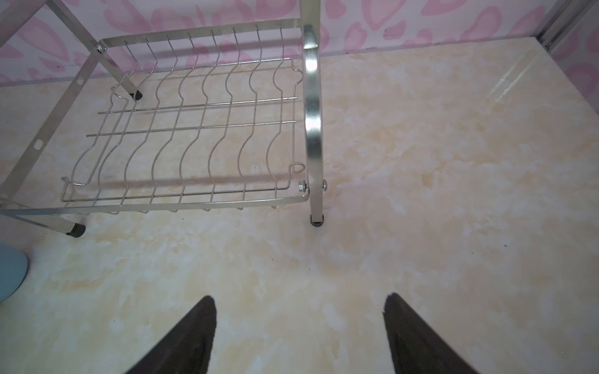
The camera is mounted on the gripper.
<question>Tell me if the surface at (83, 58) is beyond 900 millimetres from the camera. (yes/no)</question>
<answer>No.</answer>
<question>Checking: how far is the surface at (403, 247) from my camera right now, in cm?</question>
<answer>About 22.9 centimetres.</answer>
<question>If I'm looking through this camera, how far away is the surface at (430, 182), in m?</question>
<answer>About 0.258 metres.</answer>
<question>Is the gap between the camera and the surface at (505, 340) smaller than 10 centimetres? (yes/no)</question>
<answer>No.</answer>
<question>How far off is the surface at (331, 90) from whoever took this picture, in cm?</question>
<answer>About 33.8 centimetres.</answer>
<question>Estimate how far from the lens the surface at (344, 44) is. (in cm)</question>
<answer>About 39.5 centimetres.</answer>
